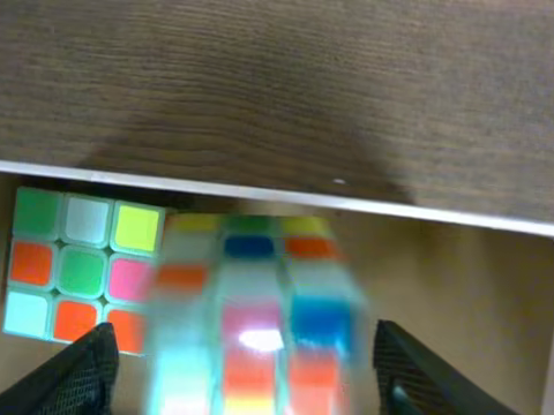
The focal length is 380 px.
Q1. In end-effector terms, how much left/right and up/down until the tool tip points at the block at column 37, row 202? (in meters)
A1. It needs 0.074 metres to the left and 0.015 metres up.

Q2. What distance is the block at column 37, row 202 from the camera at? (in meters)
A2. 0.138 metres, roughly.

